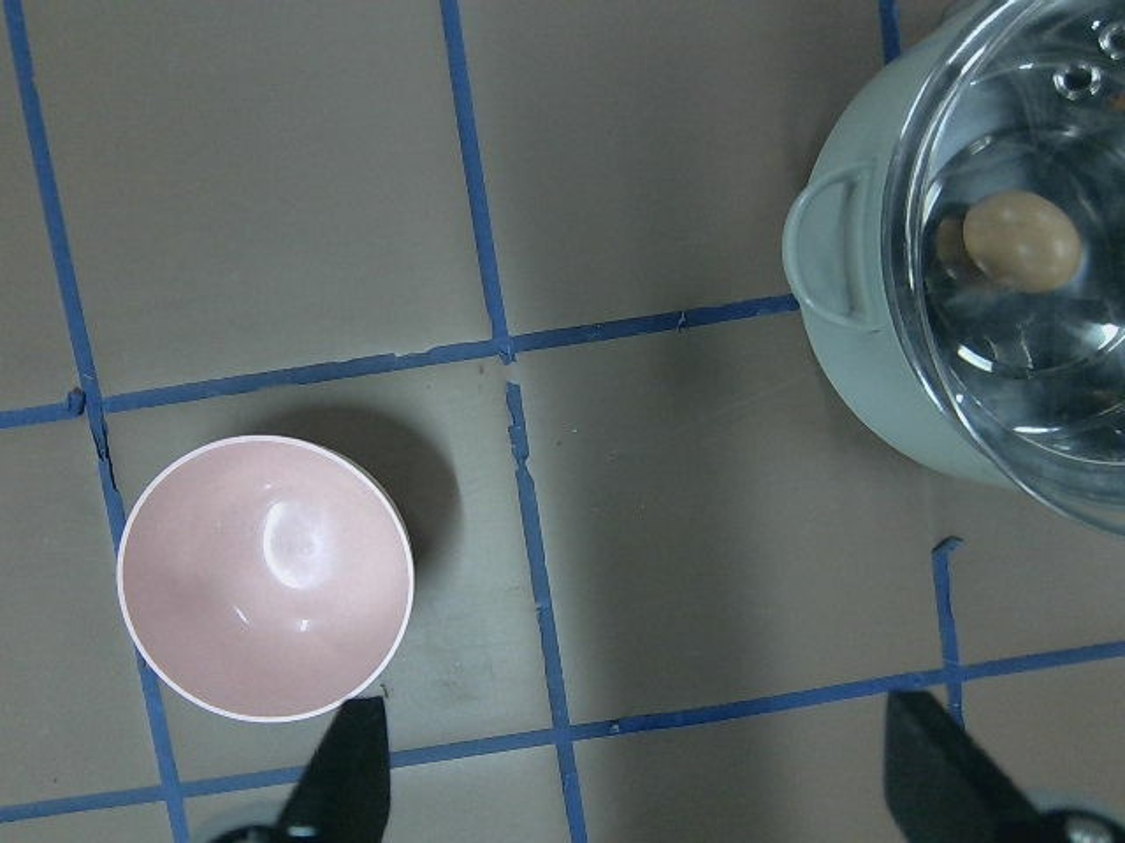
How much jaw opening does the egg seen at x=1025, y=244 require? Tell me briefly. 5.7 cm or so.
